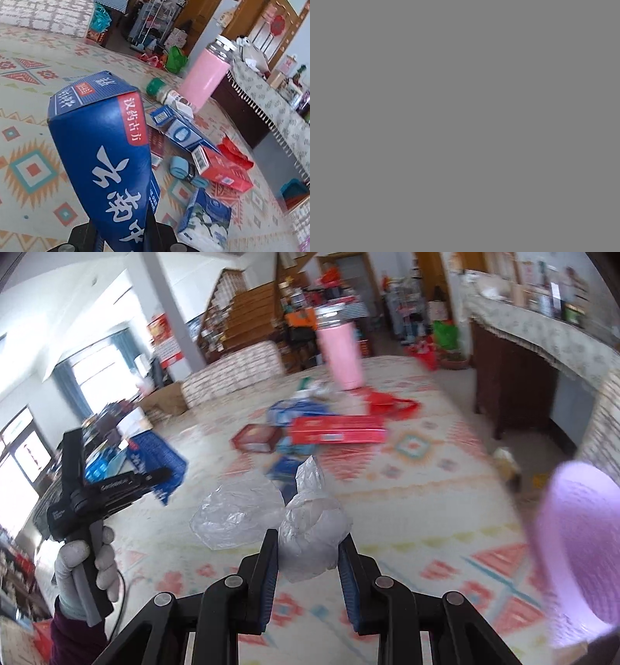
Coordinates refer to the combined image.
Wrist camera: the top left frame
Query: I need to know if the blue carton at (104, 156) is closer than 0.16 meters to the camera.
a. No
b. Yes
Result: b. Yes
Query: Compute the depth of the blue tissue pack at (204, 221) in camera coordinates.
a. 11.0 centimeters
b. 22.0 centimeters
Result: b. 22.0 centimeters
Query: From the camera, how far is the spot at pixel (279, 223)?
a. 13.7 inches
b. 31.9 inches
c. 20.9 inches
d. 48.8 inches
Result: a. 13.7 inches
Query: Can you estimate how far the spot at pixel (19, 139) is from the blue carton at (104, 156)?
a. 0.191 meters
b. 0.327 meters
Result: a. 0.191 meters
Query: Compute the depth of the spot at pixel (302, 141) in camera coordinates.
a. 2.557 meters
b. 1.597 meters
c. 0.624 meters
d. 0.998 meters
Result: d. 0.998 meters
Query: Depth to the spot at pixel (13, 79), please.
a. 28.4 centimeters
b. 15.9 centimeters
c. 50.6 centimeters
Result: a. 28.4 centimeters
